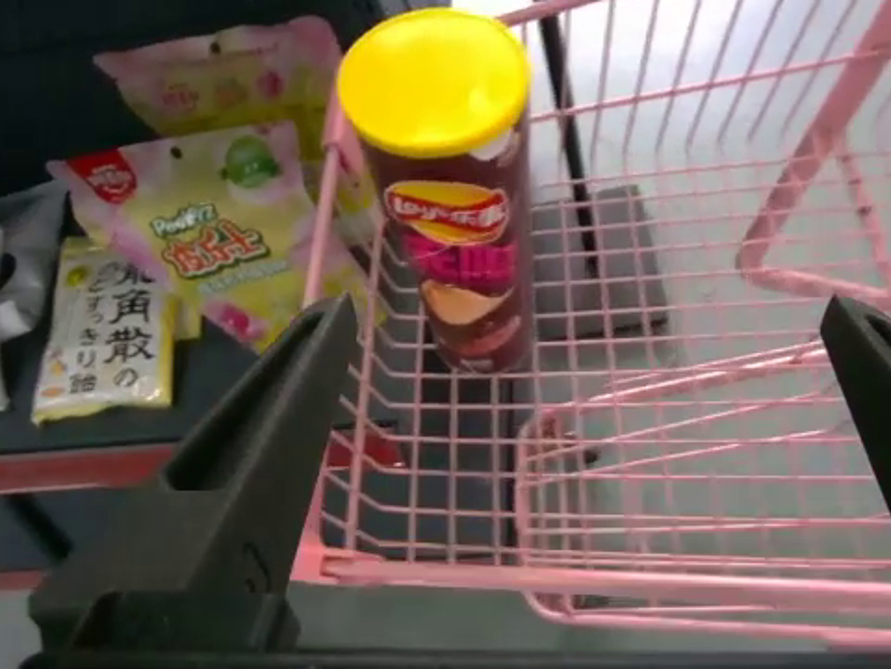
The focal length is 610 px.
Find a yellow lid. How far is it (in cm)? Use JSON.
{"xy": [433, 80], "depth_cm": 22.0}
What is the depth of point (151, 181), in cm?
41.3
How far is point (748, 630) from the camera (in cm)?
75.6
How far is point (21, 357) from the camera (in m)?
0.583
